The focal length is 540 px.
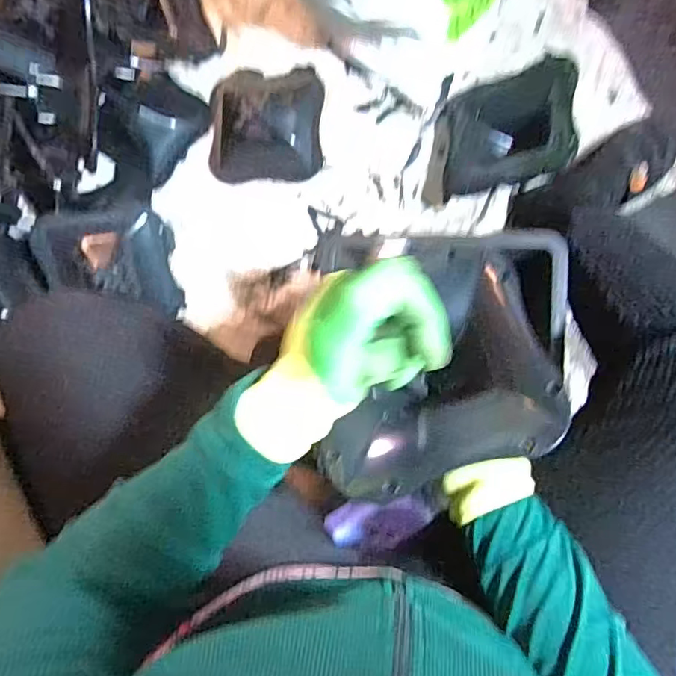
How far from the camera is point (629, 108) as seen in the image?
0.771m

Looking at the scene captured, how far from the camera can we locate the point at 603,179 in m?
0.699

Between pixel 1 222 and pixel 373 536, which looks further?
pixel 1 222

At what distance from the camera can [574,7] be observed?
0.797 m

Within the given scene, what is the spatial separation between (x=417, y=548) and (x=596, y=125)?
648mm

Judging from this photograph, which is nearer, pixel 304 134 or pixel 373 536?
pixel 373 536

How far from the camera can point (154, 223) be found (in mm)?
856

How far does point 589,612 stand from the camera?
36.2 centimetres

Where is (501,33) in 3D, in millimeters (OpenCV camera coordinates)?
(249, -460, 819)

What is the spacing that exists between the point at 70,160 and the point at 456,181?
0.605m

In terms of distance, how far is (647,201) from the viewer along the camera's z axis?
2.492 ft

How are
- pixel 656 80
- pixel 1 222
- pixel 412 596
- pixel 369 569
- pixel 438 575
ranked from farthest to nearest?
1. pixel 1 222
2. pixel 656 80
3. pixel 438 575
4. pixel 369 569
5. pixel 412 596

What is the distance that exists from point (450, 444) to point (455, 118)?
1.805 feet

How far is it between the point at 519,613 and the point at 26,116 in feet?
3.008

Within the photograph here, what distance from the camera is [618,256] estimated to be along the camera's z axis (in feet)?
1.777

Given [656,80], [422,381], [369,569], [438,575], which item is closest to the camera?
[369,569]

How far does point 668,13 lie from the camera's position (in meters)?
0.778

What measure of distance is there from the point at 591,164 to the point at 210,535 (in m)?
0.667

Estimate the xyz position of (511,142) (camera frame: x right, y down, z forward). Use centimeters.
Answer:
(25.4, -28.5, 78.3)

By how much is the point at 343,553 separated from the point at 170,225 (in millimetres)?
574

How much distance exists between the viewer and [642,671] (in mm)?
351

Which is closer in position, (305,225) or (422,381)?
(422,381)

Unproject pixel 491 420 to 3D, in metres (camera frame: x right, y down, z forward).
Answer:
(0.130, 0.070, 0.448)
